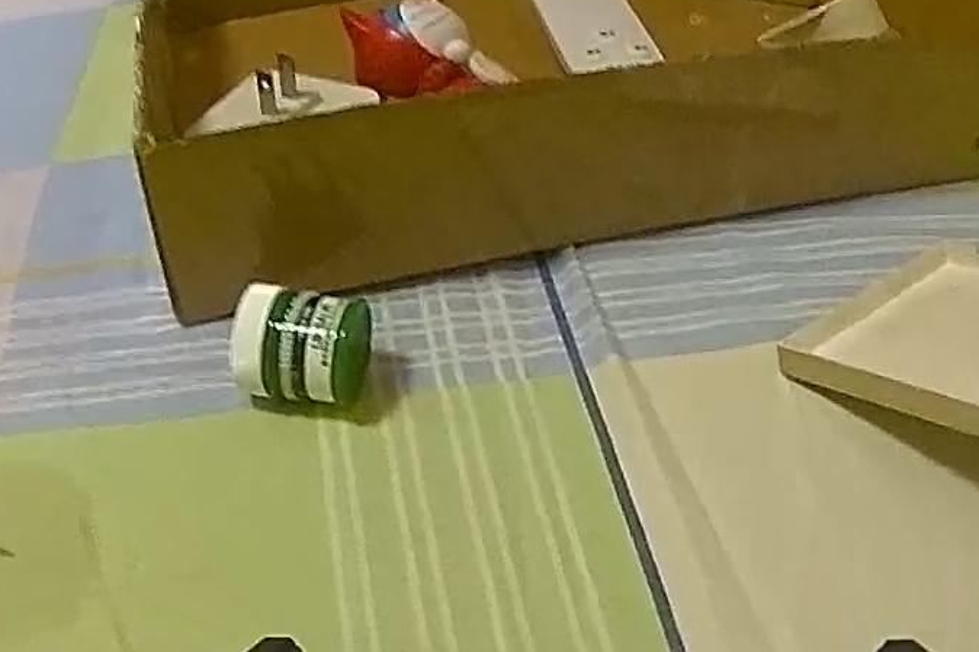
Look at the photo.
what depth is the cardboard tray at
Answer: The depth of the cardboard tray is 13 in.
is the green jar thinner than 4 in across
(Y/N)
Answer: Y.
